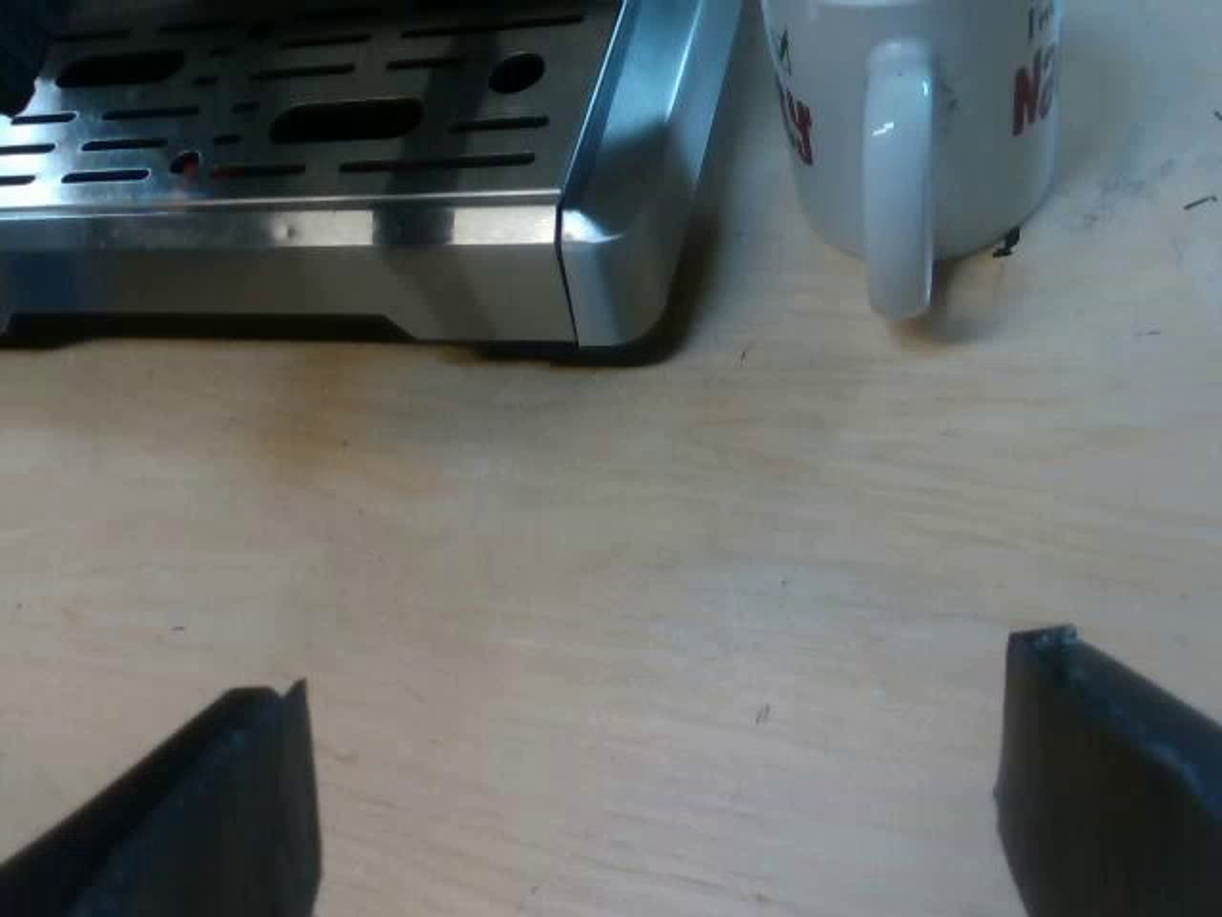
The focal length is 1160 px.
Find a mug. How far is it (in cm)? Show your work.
Location: (984, 161)
Edge pixels: (795, 160), (1056, 160)
Span in pixels = 1056 - 795 = 261 px
Real span ≈ 7.8 cm
Distance = focal length · real span / span in pixels = 1160 · 7.8 / 261 = 34.7 cm
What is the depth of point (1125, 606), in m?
0.29
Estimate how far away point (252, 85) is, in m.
0.41
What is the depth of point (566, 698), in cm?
31.3
